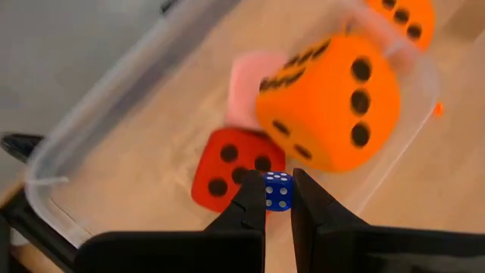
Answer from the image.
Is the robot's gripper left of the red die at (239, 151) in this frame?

no

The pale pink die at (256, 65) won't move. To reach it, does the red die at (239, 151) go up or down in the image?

up

